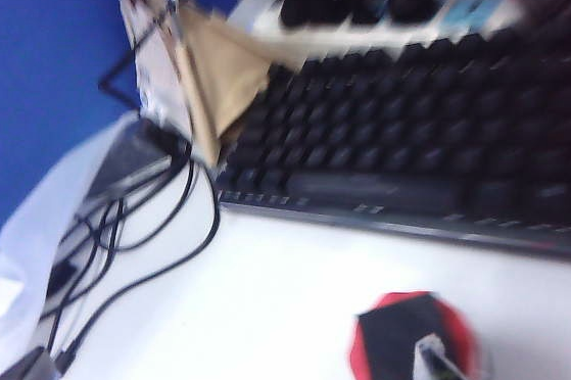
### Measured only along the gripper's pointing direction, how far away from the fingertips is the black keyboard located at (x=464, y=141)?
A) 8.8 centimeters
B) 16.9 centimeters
B) 16.9 centimeters

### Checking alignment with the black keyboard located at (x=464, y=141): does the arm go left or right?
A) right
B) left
A) right

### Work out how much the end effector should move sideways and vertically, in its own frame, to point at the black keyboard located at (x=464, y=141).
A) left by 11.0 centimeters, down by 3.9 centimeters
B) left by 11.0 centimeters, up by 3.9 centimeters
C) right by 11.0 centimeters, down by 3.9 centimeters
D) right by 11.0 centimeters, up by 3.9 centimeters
C) right by 11.0 centimeters, down by 3.9 centimeters

